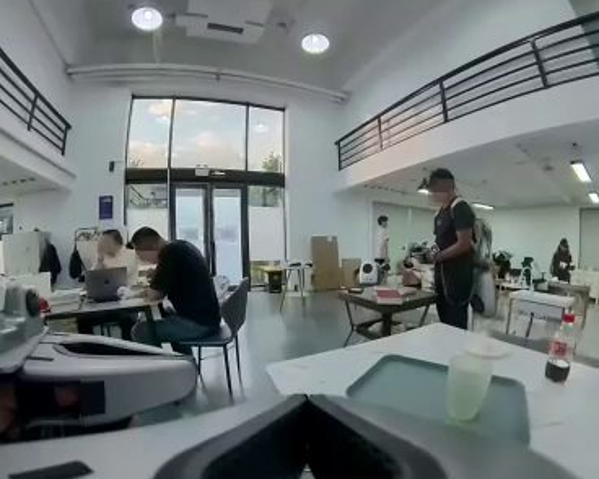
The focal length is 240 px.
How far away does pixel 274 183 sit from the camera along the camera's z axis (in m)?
5.753

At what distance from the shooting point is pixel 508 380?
14.79 inches

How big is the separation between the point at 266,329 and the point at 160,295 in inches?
77.59

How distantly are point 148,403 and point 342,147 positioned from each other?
638.3 cm

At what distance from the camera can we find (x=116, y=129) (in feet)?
14.089

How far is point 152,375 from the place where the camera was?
0.117 m

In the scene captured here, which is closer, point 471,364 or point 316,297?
point 471,364

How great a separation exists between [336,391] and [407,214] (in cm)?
715.4

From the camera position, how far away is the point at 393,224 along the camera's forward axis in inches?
261.21

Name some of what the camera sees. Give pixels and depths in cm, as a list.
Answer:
- cup [471, 386]: 30.2 cm

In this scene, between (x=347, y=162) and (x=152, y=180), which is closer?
(x=152, y=180)

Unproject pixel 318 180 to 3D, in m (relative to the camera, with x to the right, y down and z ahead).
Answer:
(0.445, -1.438, 5.905)

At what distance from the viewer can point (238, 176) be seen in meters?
5.443

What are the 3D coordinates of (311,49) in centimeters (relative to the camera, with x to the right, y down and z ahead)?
(21.0, -373.3, 430.4)

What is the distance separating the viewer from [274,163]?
578.8 cm

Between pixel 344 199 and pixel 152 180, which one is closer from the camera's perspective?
pixel 152 180

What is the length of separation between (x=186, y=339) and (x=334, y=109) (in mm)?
6385

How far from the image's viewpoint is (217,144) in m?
5.297
